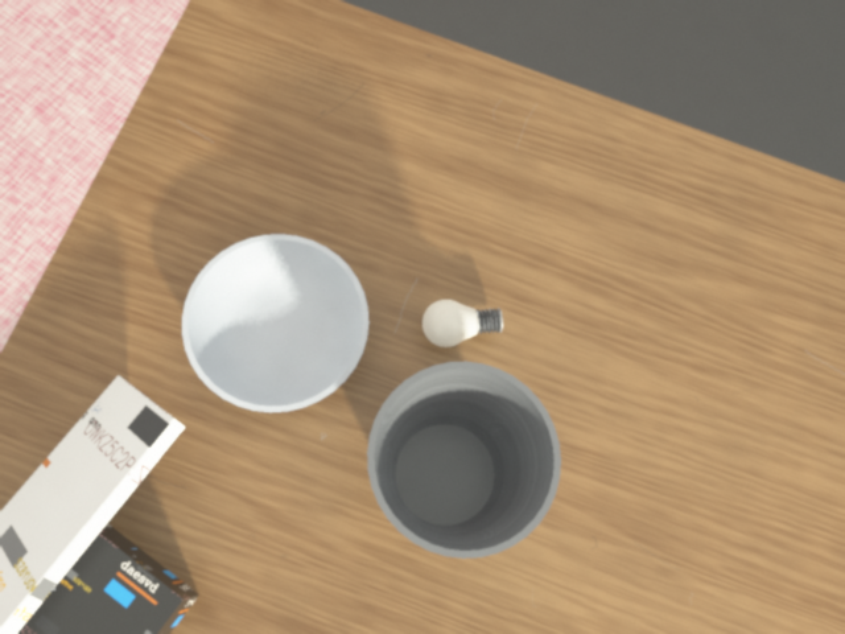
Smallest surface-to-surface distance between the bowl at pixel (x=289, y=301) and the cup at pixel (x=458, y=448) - 3.6 cm
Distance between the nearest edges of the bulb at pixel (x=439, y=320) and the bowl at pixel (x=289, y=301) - 3.2 cm
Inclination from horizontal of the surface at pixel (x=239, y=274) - 50 deg
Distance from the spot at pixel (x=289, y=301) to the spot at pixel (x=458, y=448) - 12.2 cm
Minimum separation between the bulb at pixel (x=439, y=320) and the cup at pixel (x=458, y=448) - 3.5 cm
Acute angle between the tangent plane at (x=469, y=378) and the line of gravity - 8 deg
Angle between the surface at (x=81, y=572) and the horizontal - 0 deg
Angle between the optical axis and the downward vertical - 16 deg
